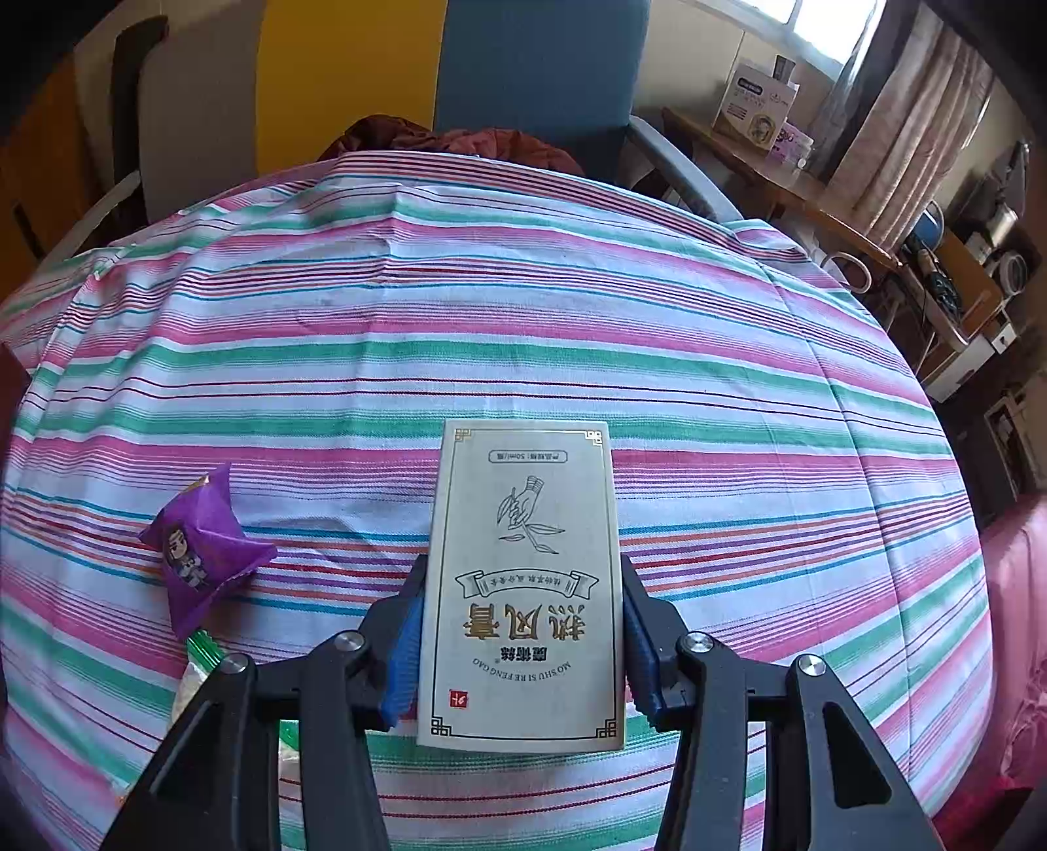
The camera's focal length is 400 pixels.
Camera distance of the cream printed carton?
97 mm.
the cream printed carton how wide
51 mm.
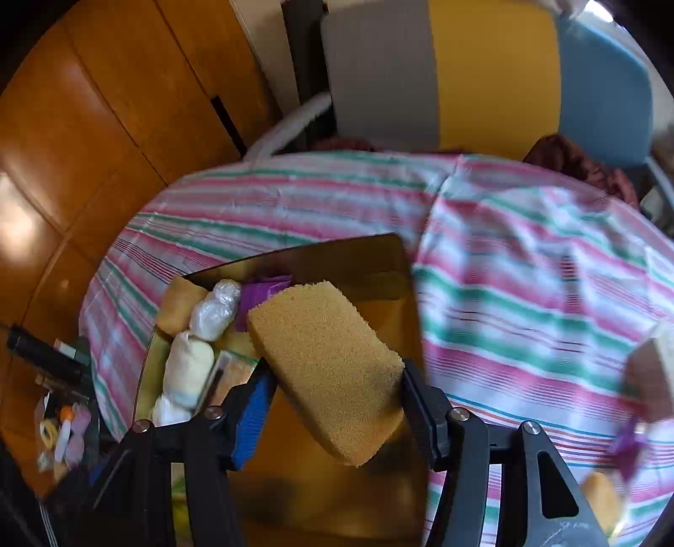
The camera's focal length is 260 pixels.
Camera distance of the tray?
159 mm.
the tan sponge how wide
44 mm.
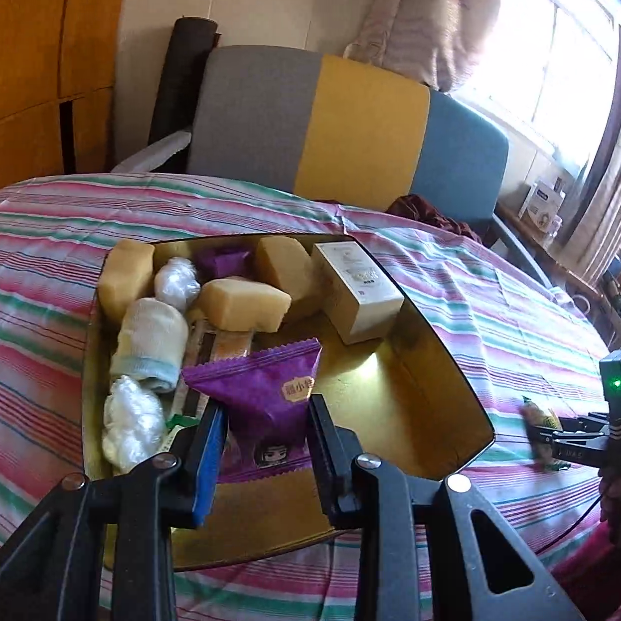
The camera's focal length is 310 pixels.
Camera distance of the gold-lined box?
239 mm.
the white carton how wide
68 mm.
